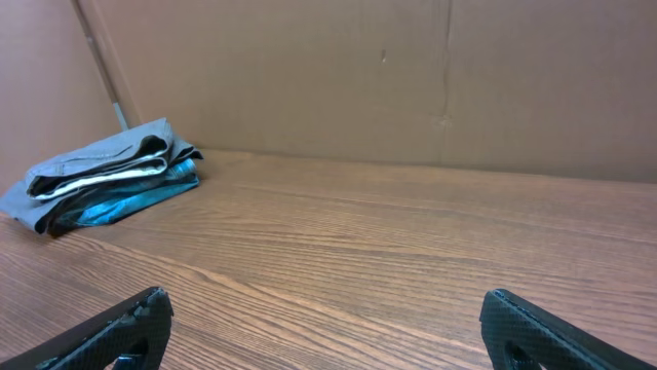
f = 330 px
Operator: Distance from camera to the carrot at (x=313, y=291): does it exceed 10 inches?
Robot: no carrot in this image
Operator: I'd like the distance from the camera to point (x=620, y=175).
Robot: ~20 inches
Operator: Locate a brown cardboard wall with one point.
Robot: (x=412, y=71)
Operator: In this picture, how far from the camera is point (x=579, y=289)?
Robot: ~13 inches
